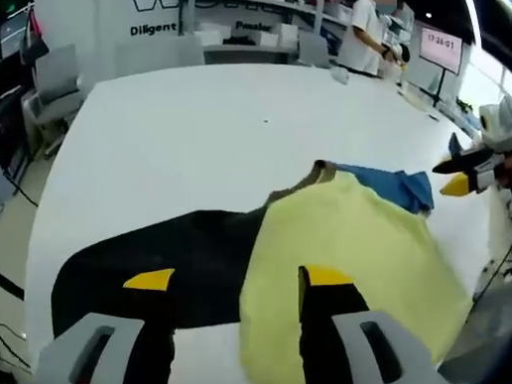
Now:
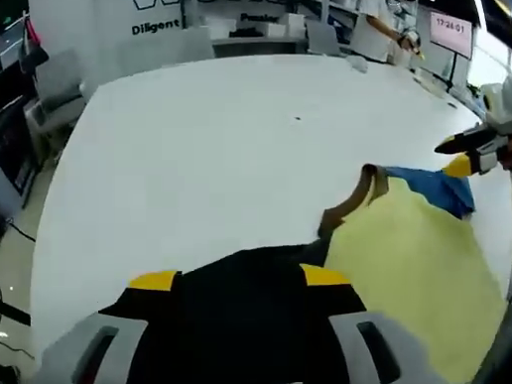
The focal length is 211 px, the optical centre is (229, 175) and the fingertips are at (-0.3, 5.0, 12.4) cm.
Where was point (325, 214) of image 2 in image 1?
[272, 194]
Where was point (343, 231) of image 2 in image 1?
[279, 206]
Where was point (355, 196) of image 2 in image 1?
[302, 183]
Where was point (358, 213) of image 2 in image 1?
[297, 194]
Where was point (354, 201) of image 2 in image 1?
[299, 186]
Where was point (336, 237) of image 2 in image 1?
[271, 210]
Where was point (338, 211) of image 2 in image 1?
[284, 193]
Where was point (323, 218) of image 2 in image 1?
[269, 197]
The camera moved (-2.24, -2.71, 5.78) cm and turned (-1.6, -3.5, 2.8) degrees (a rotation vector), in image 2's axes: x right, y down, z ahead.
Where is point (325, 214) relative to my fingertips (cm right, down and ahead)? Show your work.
Same point in image 1: (272, 194)
Lens distortion: too large to triangulate
Depth by eye ≈ 22.5 cm
Right of the camera ≈ 11.2 cm
Down from the camera ≈ 4.6 cm
Offset = (right, down, depth) − fingertips = (11.2, 4.6, 22.5) − (-0.3, 5.0, 12.4) = (11.5, -0.4, 10.1) cm
Between the fingers? no
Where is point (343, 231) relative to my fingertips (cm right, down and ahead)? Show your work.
Same point in image 1: (279, 206)
Lens distortion: too large to triangulate
Depth by eye ≈ 19.0 cm
Right of the camera ≈ 11.8 cm
Down from the camera ≈ 5.8 cm
Offset = (right, down, depth) − fingertips = (11.8, 5.8, 19.0) − (-0.3, 5.0, 12.4) = (12.1, 0.8, 6.6) cm
Between the fingers? no
